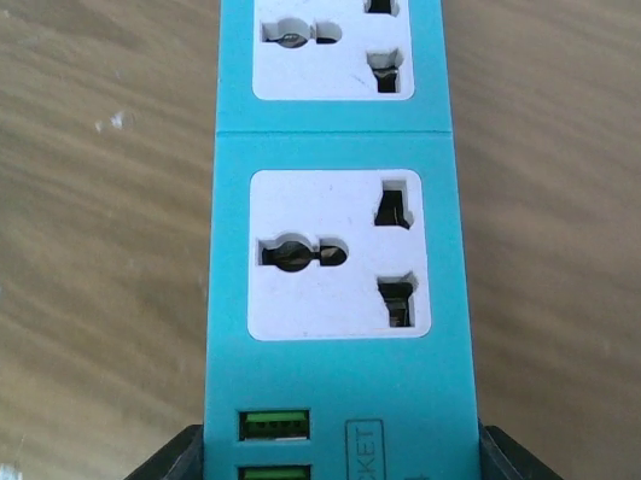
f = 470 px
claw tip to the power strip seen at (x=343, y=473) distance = 0.6 inches
